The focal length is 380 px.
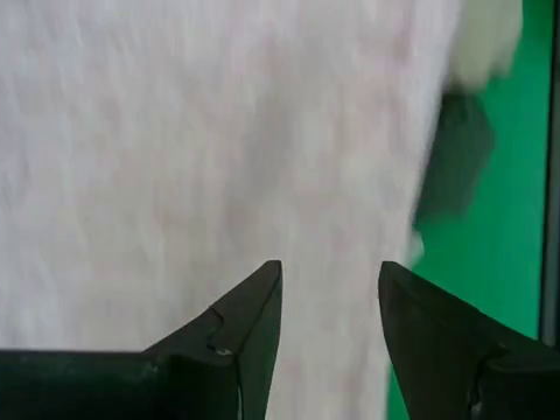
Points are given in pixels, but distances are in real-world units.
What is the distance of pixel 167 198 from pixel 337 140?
0.095 meters

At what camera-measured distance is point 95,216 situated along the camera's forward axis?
195mm

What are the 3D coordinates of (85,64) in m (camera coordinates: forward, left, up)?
(0.203, 0.104, 0.078)

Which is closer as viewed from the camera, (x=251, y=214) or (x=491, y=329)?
(x=491, y=329)

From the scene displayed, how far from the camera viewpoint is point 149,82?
0.203 m

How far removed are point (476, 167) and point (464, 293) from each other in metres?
0.067

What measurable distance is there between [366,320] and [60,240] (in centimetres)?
16.3

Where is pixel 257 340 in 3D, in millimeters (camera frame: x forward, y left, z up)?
(70, 4, -24)

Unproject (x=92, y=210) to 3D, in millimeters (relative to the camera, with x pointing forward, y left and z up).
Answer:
(196, 97, 0)

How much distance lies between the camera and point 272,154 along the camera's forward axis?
7.93 inches

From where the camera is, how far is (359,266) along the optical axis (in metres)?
0.197

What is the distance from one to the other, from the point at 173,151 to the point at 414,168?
12.9 centimetres

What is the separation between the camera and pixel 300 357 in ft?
0.624

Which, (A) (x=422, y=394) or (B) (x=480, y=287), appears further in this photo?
(B) (x=480, y=287)

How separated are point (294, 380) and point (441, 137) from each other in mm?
147

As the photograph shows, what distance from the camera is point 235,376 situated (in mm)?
57

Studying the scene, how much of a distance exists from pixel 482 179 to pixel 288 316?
0.129 meters

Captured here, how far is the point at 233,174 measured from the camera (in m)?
0.200

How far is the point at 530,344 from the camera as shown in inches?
2.37

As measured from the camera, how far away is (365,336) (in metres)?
0.193

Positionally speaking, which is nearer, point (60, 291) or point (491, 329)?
point (491, 329)
